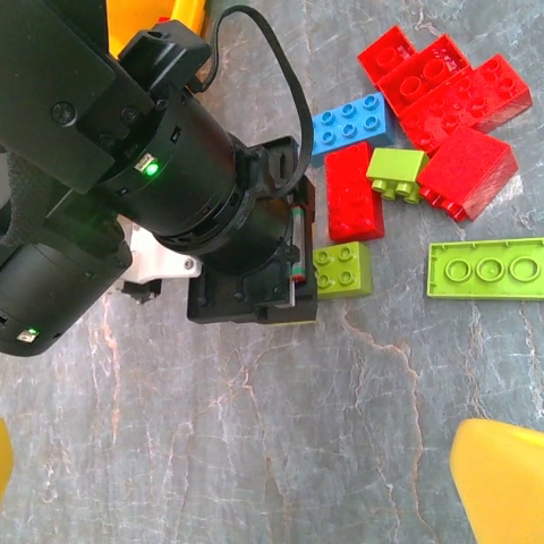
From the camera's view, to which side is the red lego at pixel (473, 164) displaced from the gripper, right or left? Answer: Right.
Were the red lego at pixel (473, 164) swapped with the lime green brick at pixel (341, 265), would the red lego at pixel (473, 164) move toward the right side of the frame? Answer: No.
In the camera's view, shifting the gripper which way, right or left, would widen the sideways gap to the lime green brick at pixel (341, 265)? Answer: Left.
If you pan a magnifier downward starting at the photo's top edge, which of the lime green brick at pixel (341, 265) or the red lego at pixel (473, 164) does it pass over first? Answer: The red lego.
